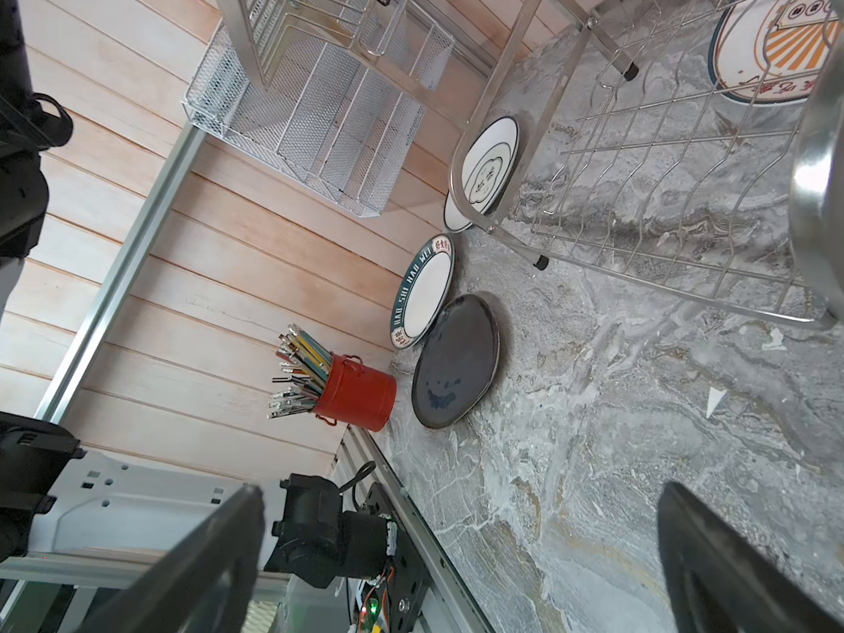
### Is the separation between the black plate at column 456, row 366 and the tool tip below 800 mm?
Yes.

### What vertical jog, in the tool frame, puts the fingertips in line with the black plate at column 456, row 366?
Down by 244 mm.

